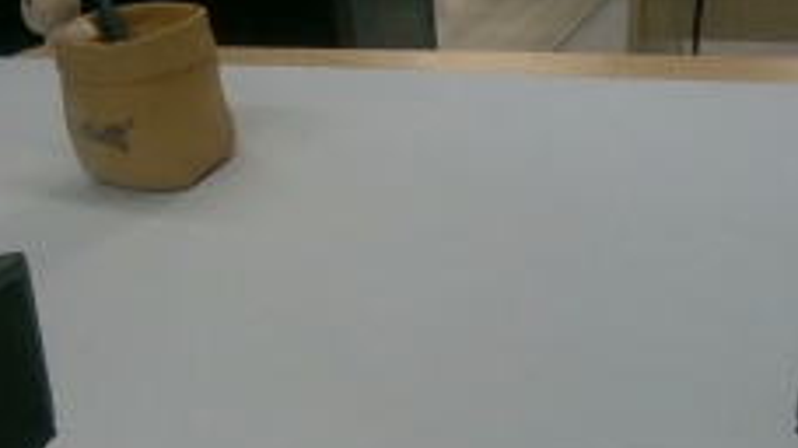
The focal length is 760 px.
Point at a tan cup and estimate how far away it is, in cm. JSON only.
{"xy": [152, 131], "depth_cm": 36.6}
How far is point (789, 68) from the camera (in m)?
0.464
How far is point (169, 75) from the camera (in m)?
0.356
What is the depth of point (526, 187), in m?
0.339
